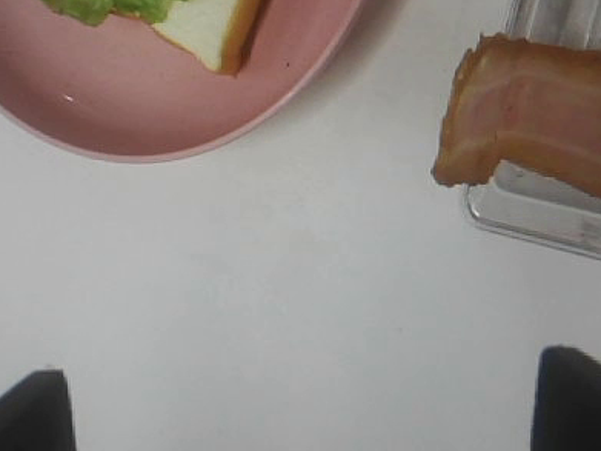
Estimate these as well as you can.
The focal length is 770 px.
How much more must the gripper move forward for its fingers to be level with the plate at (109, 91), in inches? ~8.8 in
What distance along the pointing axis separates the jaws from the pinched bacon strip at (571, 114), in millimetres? ~160 mm
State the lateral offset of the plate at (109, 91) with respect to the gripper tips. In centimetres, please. Left: 7.2 cm
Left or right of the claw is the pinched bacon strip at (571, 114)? Right
